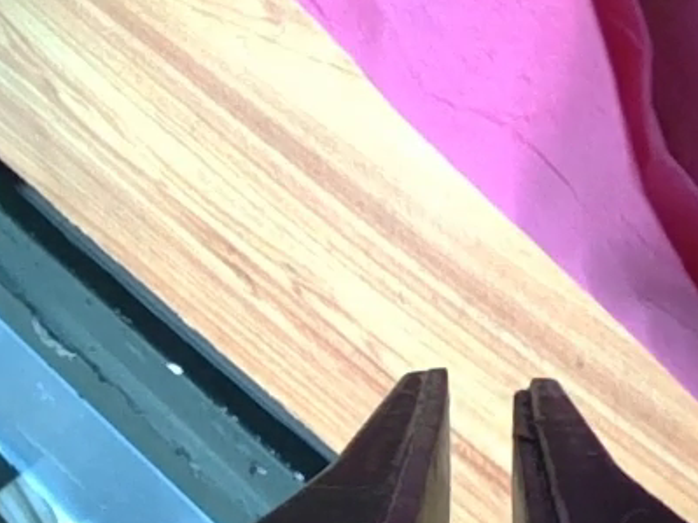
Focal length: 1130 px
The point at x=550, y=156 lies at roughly 5.3 inches from the camera.
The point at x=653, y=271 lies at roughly 5.2 inches from the camera.
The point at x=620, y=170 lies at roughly 4.9 inches from the camera.
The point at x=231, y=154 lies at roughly 9.6 inches from the camera.
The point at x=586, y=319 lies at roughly 7.1 inches from the camera.
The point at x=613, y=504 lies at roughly 3.8 inches from the camera.
